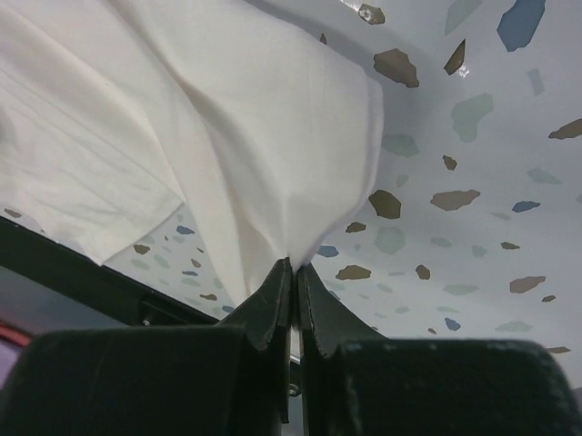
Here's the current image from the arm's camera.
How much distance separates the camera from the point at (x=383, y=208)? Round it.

0.20m

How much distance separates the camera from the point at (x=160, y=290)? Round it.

0.35m

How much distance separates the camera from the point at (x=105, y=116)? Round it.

0.21m

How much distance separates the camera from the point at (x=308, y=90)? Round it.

0.15m

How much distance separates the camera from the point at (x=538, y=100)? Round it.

0.14m

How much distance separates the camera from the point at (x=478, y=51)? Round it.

0.13m

